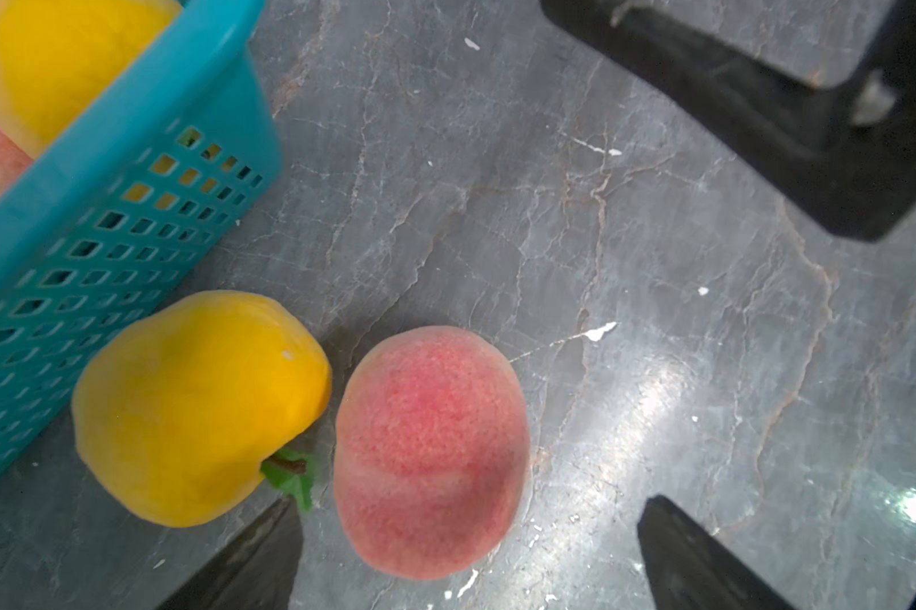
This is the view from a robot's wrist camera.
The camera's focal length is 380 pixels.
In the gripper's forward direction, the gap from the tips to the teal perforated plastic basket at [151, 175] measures 0.053 metres.
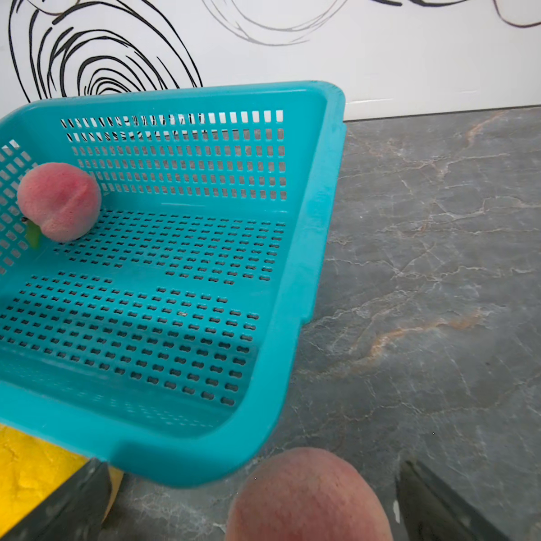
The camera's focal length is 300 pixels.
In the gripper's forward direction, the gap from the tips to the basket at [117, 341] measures 0.138 metres.
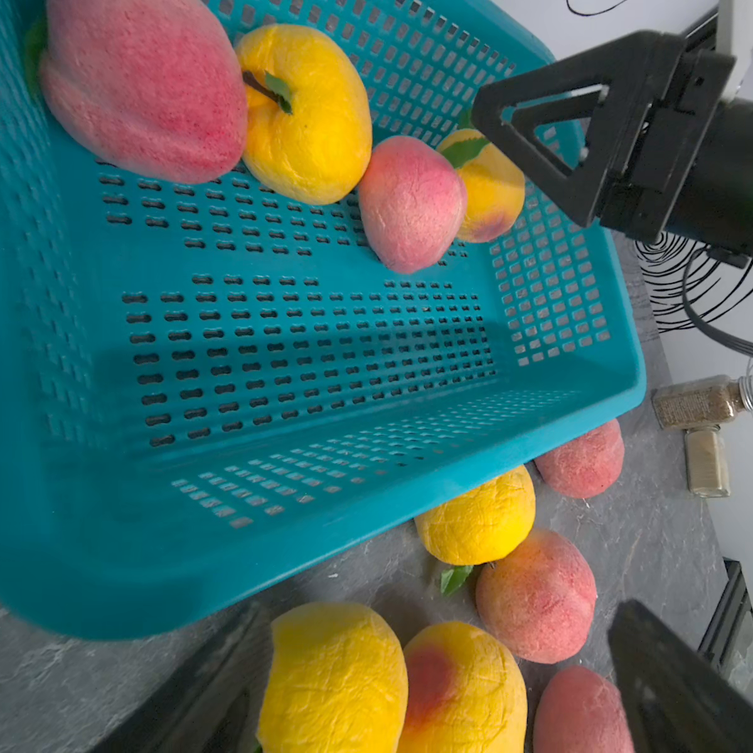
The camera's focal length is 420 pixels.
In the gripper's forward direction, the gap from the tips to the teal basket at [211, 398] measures 0.119 metres.
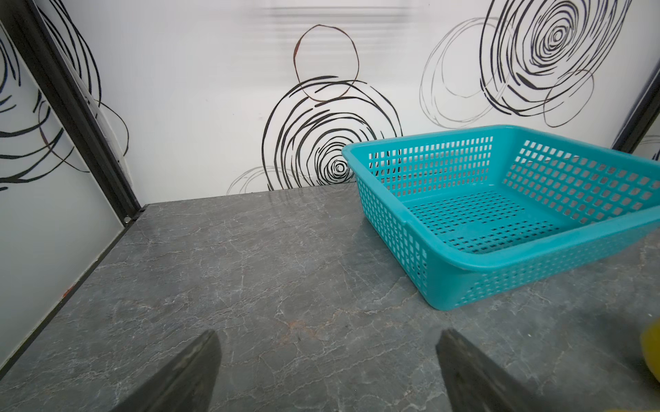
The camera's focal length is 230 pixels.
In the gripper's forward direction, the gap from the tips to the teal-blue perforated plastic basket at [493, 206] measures 0.292 metres.
